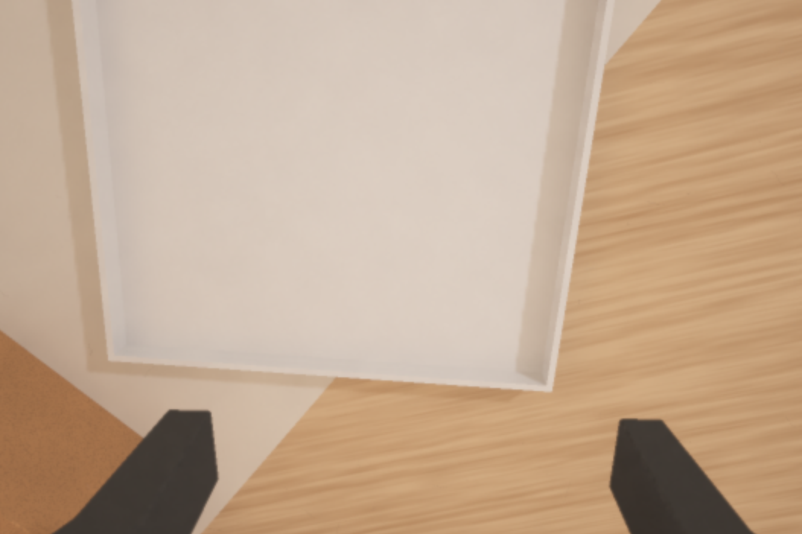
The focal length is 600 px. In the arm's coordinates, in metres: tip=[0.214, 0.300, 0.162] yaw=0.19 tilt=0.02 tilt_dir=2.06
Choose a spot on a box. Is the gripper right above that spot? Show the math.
Box: at (11, 440)
Spot straight below the gripper: (422, 185)
Error right in the picture ≈ -0.221 m
Error up in the picture ≈ -0.135 m
Picture right, in the arm's axes = (cos(yaw), sin(yaw)) = (cos(0.19), sin(0.19)) = (0.982, 0.189)
Picture up, in the arm's axes = (-sin(yaw), cos(yaw)) = (-0.189, 0.982)
Move = error right × picture right + error up × picture up = -0.221 × (0.982, 0.189) + (-0.135) × (-0.189, 0.982) = (-0.192, -0.174) m
New position = tip + move = (0.214, 0.300) + (-0.192, -0.174) = (0.022, 0.126) m
Distance to move = √((-0.192)² + (-0.174)²) = 0.259 m
Lined up (within 0.02 m)? 0.259 ≥ 0.02, so no
